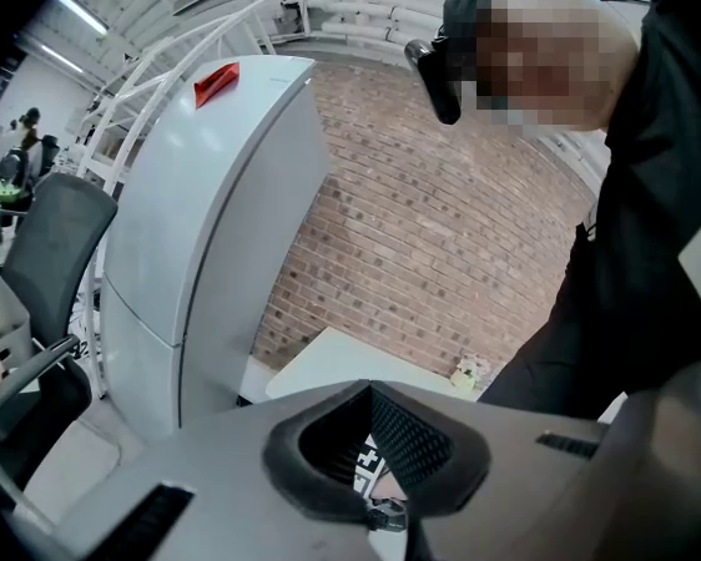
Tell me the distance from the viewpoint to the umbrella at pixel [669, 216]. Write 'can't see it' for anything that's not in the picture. can't see it
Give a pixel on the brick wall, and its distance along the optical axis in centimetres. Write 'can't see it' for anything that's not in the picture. [443, 251], 89.4 cm
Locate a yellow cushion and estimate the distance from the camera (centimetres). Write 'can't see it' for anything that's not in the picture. can't see it
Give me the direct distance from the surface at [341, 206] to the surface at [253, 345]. 92.3 cm.
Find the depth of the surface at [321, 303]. 96.4 cm.
